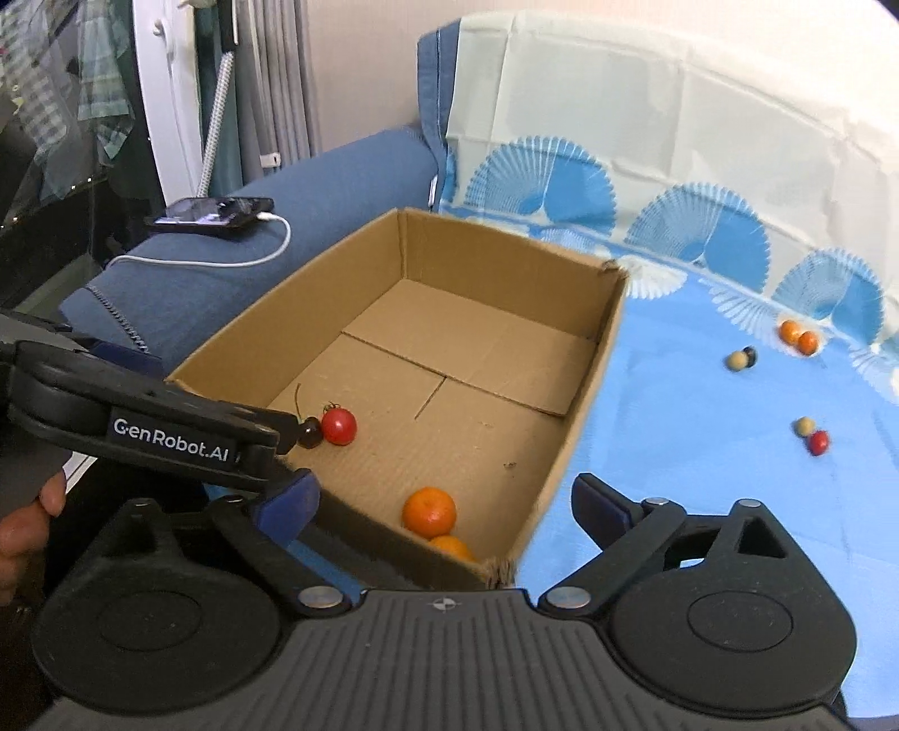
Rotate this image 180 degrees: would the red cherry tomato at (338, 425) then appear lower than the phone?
No
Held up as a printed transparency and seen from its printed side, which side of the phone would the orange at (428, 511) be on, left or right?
Right
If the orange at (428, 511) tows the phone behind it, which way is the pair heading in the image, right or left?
Right
